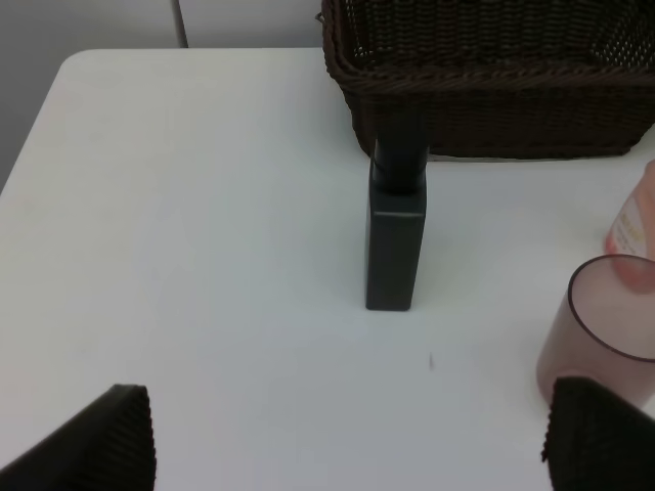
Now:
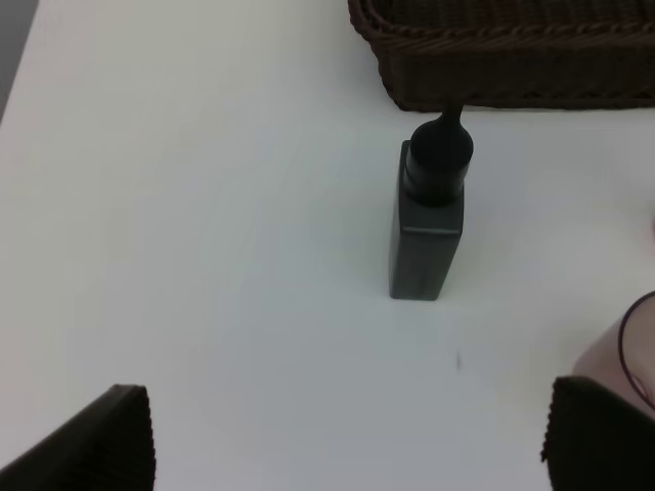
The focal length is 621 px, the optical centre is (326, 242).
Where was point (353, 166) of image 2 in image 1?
[330, 203]
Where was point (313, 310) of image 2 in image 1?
[293, 321]
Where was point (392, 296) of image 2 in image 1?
[368, 307]
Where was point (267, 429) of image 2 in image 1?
[246, 427]
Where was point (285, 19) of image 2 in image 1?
[270, 93]
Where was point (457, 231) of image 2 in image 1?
[422, 215]
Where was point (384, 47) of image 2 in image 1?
[355, 90]
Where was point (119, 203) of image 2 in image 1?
[112, 233]
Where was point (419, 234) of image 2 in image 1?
[388, 219]
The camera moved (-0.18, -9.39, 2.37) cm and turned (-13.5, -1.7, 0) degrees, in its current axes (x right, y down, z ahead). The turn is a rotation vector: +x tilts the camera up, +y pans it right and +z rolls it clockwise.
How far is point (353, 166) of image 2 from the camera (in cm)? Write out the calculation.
Same point in image 1: (330, 203)
Lens distortion: small
With the camera's turn undone = (330, 203) rotated by (13.5, 1.7, 0) degrees = (349, 51)
Disparity in y = 51 - 166 = -115 px
Pixels from centre = 51 - 242 = -191 px
Depth = (focal length * move down - pixels from centre * move ahead) / disparity = (621 * (-9.39) - (-191) * 2.37) / (-115) = (-5831.19 - (-452.67)) / (-115) = -5378.52 / (-115) = 46.8 cm
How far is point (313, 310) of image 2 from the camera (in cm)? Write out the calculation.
Same point in image 1: (293, 321)
Lens distortion: small
With the camera's turn undone = (293, 321) rotated by (13.5, 1.7, 0) degrees = (312, 174)
Disparity in y = 174 - 310 = -136 px
Pixels from centre = 174 - 242 = -68 px
Depth = (focal length * move down - pixels from centre * move ahead) / disparity = (621 * (-9.39) - (-68) * 2.37) / (-136) = (-5831.19 - (-161.16)) / (-136) = -5670.03 / (-136) = 41.7 cm
